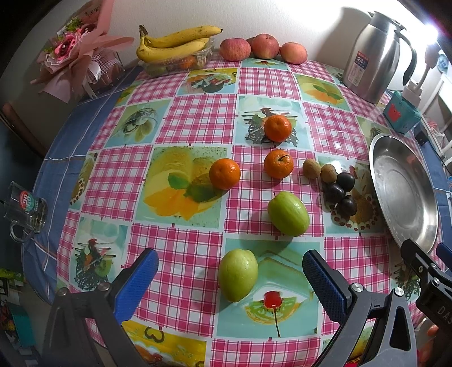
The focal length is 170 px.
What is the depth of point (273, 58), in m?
0.35
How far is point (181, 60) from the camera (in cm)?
29.9
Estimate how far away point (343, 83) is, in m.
0.31
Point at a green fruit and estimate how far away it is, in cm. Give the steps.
Position in the image: (238, 274)
Opposite edges: (217, 275), (258, 275)
Size in the image = 258 − 217 = 41 px
Actual size ≈ 3.8 cm
Distance from the camera = focal length × actual size / size in the image = 170 × 3.8 / 41 = 15.8 cm
